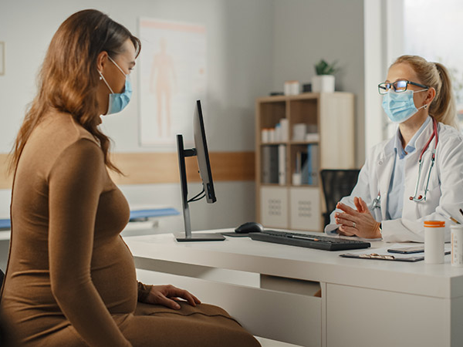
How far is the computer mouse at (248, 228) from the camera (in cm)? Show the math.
Edges: (234, 230), (263, 227)
Real size ≈ 11.5 cm
Size in the image = sqrt((263 - 234)^2 + (230 - 227)^2) = 29 px
Focal length ≈ 640 px
Distance from the camera = focal length * real size / size in the image = 640 * 11.5 / 29 = 253.8 cm
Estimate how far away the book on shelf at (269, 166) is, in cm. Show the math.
Edges: (269, 145), (270, 183)
Real size ≈ 34.9 cm
Size in the image = sqrt((270 - 269)^2 + (183 - 145)^2) = 38 px
Distance from the camera = focal length * real size / size in the image = 640 * 34.9 / 38 = 587.8 cm
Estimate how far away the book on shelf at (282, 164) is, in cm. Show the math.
Edges: (282, 144), (282, 185)
Real size ≈ 35.8 cm
Size in the image = 185 - 144 = 41 px
Distance from the camera = focal length * real size / size in the image = 640 * 35.8 / 41 = 558.8 cm
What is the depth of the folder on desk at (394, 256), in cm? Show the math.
Edges: (342, 257), (449, 255)
Real size ≈ 30.4 cm
Size in the image = sqrt((449 - 342)^2 + (257 - 255)^2) = 107 px
Distance from the camera = focal length * real size / size in the image = 640 * 30.4 / 107 = 181.8 cm
